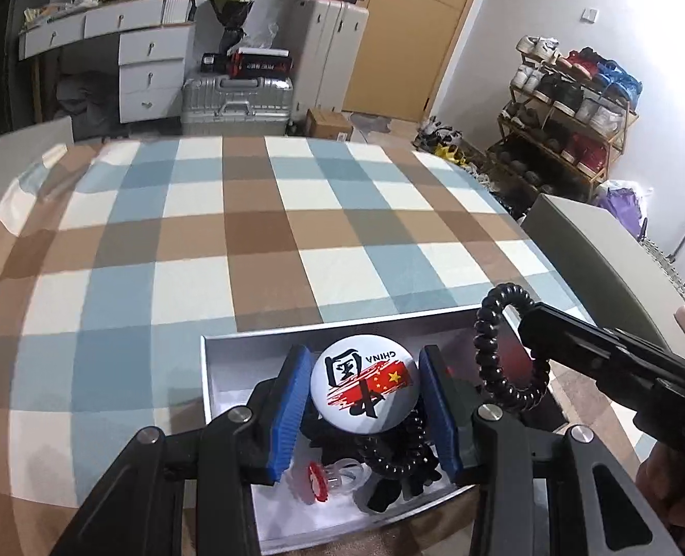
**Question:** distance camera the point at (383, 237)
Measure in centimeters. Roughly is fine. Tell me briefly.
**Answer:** 32 cm, roughly.

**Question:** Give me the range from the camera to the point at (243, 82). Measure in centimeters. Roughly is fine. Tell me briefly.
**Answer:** Roughly 105 cm from the viewpoint.

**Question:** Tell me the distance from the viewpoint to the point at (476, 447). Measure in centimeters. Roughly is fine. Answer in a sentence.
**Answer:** The point at (476, 447) sits about 7 cm away.

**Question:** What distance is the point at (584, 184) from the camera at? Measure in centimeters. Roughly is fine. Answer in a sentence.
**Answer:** Its depth is about 110 cm.

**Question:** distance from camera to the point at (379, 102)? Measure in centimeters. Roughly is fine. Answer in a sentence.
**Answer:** It's 202 cm away.

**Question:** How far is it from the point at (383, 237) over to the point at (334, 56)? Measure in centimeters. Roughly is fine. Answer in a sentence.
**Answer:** The distance is about 138 cm.

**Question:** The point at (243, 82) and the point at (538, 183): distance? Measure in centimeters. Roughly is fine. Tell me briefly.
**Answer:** Around 140 cm.

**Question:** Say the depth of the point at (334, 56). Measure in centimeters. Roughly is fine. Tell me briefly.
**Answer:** Roughly 125 cm from the viewpoint.

